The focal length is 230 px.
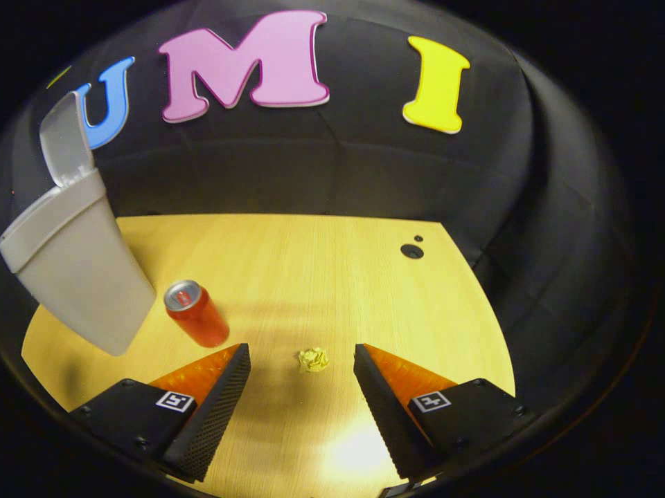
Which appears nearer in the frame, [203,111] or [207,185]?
[203,111]

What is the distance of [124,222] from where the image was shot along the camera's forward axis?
0.52 metres

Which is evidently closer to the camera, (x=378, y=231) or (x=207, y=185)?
(x=207, y=185)

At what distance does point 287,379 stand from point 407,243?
46.1 cm

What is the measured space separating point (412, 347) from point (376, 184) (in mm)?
420

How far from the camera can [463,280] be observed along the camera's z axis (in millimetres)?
472

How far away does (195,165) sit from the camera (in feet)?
1.39

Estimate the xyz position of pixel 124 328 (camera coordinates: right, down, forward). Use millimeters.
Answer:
(-356, 162, 229)

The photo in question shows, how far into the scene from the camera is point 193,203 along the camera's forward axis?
0.53 metres

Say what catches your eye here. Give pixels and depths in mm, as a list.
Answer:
- crumpled paper [313, 359]: 271 mm
- desktop [298, 277]: 432 mm

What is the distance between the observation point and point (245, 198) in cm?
53.7

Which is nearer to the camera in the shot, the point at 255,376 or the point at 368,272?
the point at 255,376

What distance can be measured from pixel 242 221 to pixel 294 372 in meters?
0.47

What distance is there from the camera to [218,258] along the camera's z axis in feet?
1.48

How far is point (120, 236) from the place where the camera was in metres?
0.23

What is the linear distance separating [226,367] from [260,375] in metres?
0.21

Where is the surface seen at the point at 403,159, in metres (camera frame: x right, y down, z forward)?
(0.176, -0.237, 0.465)

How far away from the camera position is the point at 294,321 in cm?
34.6
